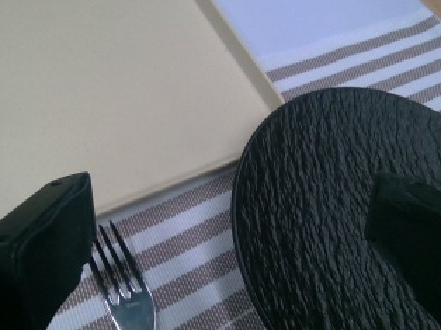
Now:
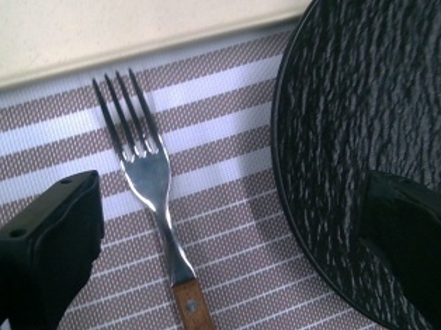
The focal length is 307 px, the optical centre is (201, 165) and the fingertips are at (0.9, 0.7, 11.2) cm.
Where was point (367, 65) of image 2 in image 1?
[300, 185]
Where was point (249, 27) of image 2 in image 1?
[203, 173]
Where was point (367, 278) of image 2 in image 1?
out of view
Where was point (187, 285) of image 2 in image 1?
out of view
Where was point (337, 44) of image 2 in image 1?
[272, 174]
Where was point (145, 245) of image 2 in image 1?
out of view
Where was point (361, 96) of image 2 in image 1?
[304, 209]
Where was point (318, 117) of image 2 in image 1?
[273, 232]
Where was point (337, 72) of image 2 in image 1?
[279, 194]
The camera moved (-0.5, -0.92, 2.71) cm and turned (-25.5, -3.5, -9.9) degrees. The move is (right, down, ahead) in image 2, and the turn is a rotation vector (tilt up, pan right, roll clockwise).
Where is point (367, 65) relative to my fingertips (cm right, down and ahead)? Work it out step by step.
Same point in image 1: (300, 185)
Lens distortion: small
Corrected for the turn = (300, 185) rotated by (25.5, 3.5, 9.9) degrees = (335, 63)
Shift in x = 335 − 367 = -32 px
Pixels from centre = 335 − 201 = 134 px
Depth = (focal length × move right − pixels from centre × move ahead) / shift = (307 × (-0.5) − 134 × 2.71) / (-32) = (-153.5 − 363.14) / (-32) = -516.64 / (-32) = 16.1 cm
Right of the camera = (x − centre x) × depth / focal length = (367 − 201) × 16.1 / 307 = 8.7 cm
Down from the camera = (y − centre y) × depth / focal length = (65 − 165) × 16.1 / 307 = -5.2 cm
Offset = (right, down, depth) − fingertips = (8.7, -5.2, 16.1) − (0.9, 0.7, 11.2) = (7.8, -5.9, 4.9) cm
Between the fingers? no
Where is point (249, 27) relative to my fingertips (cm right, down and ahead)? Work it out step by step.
Same point in image 1: (203, 173)
Lens distortion: small
Corrected for the turn = (203, 173) rotated by (25.5, 3.5, 9.9) degrees = (234, 31)
Shift in x = 234 − 249 = -15 px
Pixels from centre = 234 − 201 = 33 px
Depth = (focal length × move right − pixels from centre × move ahead) / shift = (307 × (-0.5) − 33 × 2.71) / (-15) = (-153.5 − 89.43) / (-15) = -242.93 / (-15) = 16.2 cm
Right of the camera = (x − centre x) × depth / focal length = (249 − 201) × 16.2 / 307 = 2.5 cm
Down from the camera = (y − centre y) × depth / focal length = (27 − 165) × 16.2 / 307 = -7.3 cm
Offset = (right, down, depth) − fingertips = (2.5, -7.3, 16.2) − (0.9, 0.7, 11.2) = (1.6, -8.0, 5.0) cm
Between the fingers? no
